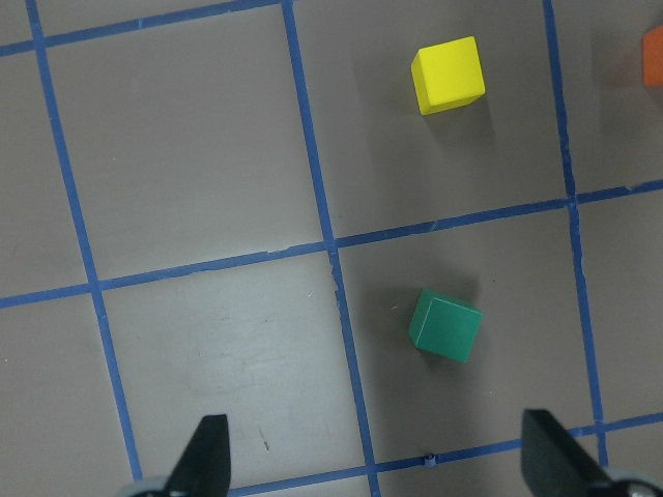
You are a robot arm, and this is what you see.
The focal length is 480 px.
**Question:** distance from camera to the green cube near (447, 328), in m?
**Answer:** 0.433

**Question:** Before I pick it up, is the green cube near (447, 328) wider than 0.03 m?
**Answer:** Yep.

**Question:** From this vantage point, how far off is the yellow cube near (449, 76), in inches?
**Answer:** 16.3

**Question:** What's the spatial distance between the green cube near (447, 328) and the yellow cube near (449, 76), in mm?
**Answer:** 222

